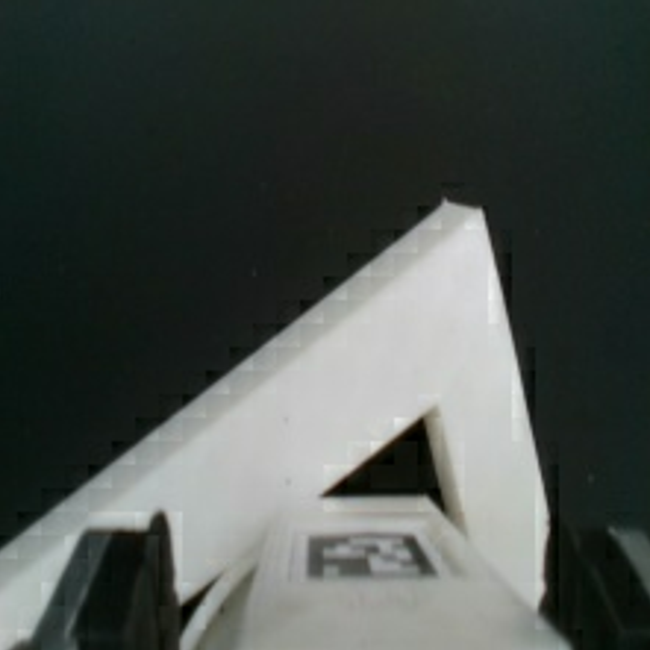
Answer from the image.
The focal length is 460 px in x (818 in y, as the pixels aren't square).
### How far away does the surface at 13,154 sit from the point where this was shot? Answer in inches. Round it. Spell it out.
Five inches

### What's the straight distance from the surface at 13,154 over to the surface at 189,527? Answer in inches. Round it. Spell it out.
Three inches

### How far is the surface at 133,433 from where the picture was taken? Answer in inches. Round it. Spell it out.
Six inches

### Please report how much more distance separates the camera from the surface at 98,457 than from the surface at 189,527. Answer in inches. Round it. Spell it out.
One inch

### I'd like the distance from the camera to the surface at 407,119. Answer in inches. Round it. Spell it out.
Five inches

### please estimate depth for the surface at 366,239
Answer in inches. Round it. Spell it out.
Five inches

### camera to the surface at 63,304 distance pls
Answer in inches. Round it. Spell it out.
Five inches

